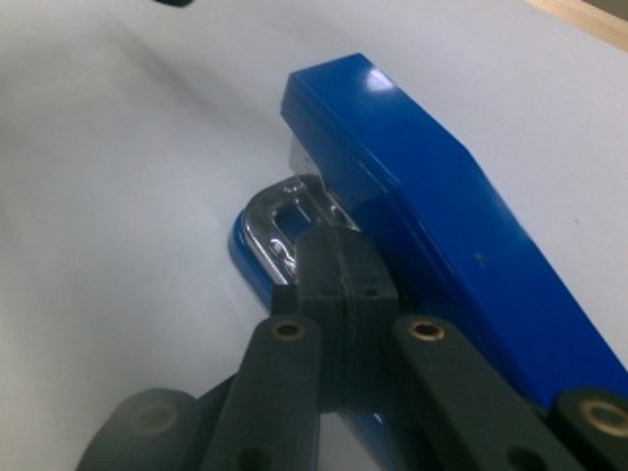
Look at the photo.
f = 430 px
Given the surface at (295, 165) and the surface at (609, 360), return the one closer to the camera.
surface at (609, 360)

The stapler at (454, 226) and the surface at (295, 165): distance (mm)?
53

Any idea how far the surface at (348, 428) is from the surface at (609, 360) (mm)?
59

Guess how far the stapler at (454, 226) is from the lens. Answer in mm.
88

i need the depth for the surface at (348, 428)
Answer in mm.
107

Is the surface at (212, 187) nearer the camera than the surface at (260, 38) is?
yes

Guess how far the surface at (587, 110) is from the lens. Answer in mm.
210

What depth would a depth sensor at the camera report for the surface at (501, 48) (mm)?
239

